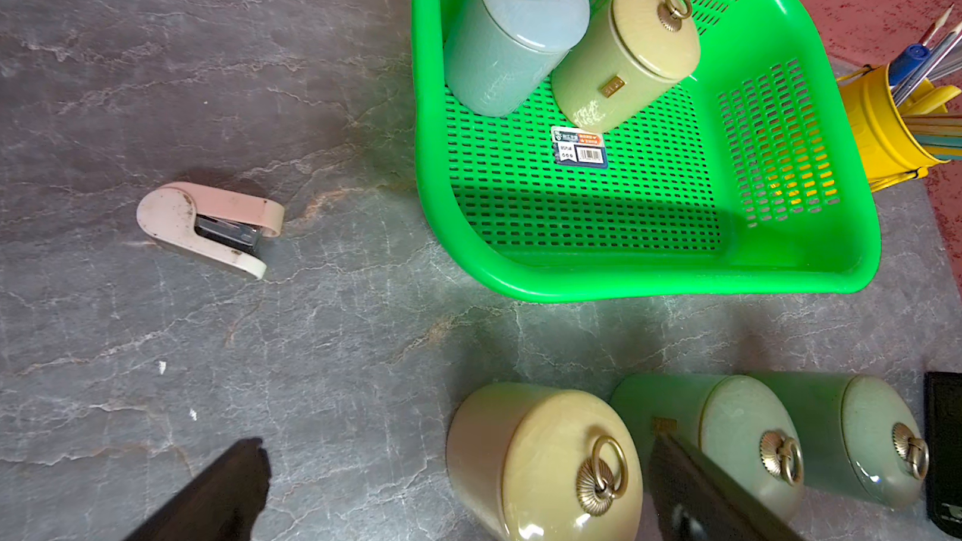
Name the object, the pink stapler or the pale blue canister @ <524, 16>, that is closer to the gripper's fingertips.
(1) the pink stapler
(2) the pale blue canister
Answer:
1
Move the tan canister @ <635, 54>, not the camera: which way, horizontally, gets it centred in the image?
(1) left
(2) right
Answer:
1
Spatially speaking, is the label on the right-hand side of the gripper?
(1) Yes
(2) No
Answer:
1
Does the pale blue canister @ <524, 16> have to move farther from or closer to the camera to get to the label?
(1) closer
(2) farther
Answer:
2
To land on the label, should the tan canister @ <635, 54> move up or down on screen?
(1) up
(2) down
Answer:
2
